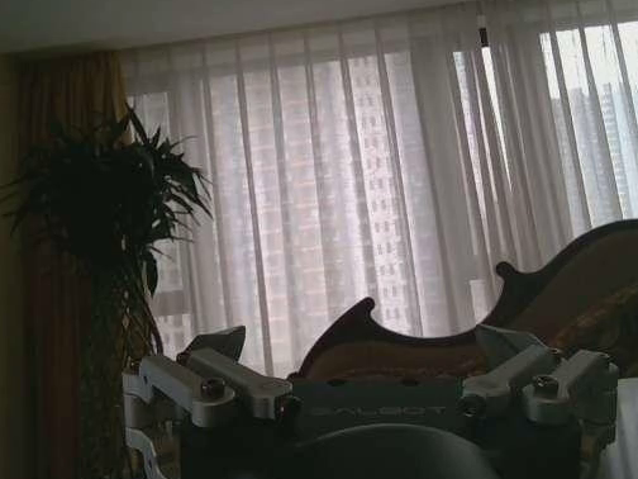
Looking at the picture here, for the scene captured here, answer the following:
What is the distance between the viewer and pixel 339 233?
101.78 inches

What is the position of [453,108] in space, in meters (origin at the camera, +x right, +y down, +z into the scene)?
(0.713, -0.694, 2.588)

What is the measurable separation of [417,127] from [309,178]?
0.627 m

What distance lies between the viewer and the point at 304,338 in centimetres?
255.8

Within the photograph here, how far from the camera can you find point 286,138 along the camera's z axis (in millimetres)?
2639

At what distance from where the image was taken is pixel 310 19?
2499 millimetres

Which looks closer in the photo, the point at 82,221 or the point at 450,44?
the point at 82,221

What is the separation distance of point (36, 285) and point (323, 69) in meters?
1.836

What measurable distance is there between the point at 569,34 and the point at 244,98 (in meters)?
1.778

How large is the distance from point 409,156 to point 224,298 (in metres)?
1.214

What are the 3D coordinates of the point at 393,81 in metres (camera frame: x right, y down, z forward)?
(0.395, -0.842, 2.616)

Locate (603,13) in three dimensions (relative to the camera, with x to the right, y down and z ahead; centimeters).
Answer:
(153.0, -121.7, 256.5)

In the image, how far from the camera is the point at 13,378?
2433mm

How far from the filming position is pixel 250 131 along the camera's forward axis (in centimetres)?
265.9

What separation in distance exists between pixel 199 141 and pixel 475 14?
1.639 metres

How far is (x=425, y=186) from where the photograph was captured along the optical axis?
2.571 meters

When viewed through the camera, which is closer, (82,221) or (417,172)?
(82,221)

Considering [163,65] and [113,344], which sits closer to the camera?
[113,344]

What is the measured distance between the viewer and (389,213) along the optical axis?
2574 millimetres

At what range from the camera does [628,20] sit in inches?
100.43

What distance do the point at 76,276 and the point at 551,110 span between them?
257.2cm
